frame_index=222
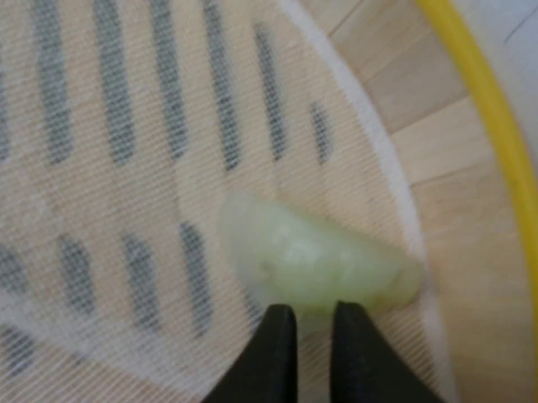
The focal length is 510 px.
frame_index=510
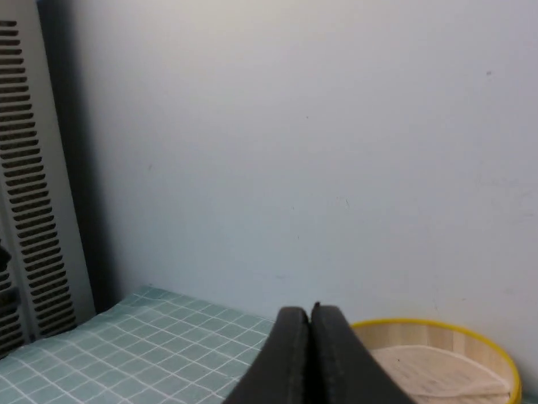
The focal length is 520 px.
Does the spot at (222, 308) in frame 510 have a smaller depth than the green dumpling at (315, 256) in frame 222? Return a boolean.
False
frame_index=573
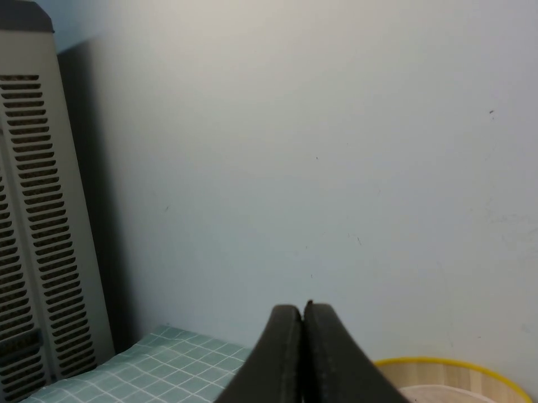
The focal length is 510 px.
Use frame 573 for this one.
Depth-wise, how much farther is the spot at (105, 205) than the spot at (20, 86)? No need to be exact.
Roughly 198 mm
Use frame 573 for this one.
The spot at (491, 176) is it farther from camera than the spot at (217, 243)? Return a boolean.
False
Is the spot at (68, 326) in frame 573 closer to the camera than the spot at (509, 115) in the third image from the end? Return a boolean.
False
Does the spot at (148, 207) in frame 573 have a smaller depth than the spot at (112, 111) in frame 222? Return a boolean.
False
